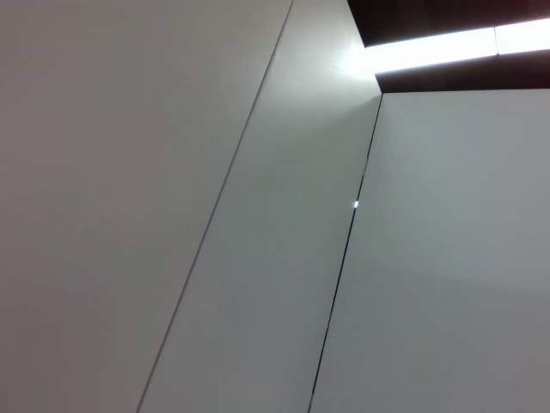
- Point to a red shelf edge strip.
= Red shelf edge strip not found
- light strip visible?
= Yep
- How far is pixel column 225, row 261 from where the picture was taken? I need it in inches. Just the number.
= 25.9
- distance camera pixel column 400, row 378
I need it in inches. Just the number.
= 33.8
